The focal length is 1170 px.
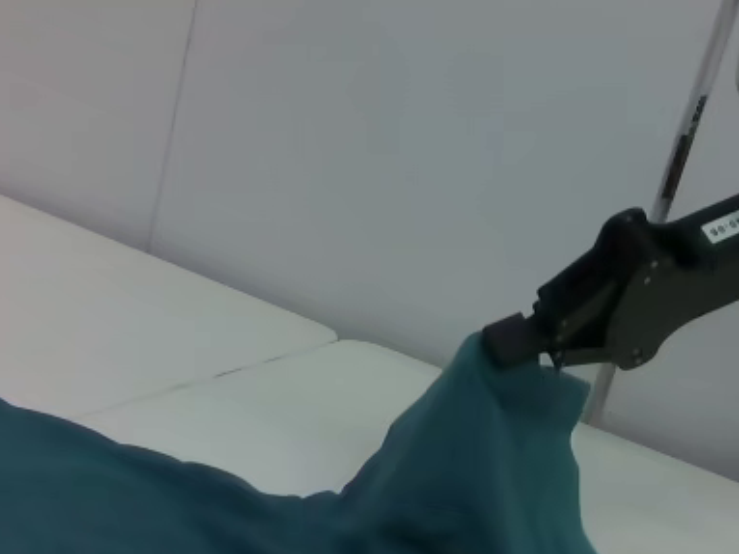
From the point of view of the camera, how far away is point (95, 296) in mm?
803

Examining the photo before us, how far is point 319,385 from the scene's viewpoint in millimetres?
746

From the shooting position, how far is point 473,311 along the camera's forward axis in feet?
2.810

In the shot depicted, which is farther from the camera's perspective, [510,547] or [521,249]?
[521,249]

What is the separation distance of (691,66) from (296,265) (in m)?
0.323

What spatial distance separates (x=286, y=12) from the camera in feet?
2.917

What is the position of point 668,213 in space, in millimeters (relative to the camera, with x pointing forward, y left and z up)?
(796, -200, 42)

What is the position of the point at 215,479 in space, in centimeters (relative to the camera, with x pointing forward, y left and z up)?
(50.7, 6.7, -8.8)

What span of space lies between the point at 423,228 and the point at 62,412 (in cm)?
34.9

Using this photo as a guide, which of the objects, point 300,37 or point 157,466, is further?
point 300,37

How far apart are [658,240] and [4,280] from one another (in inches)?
18.14

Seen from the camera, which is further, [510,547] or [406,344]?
[406,344]

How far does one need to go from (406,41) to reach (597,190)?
174 millimetres

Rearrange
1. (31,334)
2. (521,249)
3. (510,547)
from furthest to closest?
(521,249) → (31,334) → (510,547)

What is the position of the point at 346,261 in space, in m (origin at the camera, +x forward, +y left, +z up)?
(0.893, 0.018, 0.012)

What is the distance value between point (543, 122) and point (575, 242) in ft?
0.281

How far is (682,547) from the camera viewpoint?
63.2 cm

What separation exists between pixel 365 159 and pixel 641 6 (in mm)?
220

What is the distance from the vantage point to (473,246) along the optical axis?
0.851 metres

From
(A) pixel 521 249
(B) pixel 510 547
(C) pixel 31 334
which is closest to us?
(B) pixel 510 547

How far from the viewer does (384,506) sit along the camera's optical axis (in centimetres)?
51.1

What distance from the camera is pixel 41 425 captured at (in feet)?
1.796

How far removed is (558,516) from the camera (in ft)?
1.679
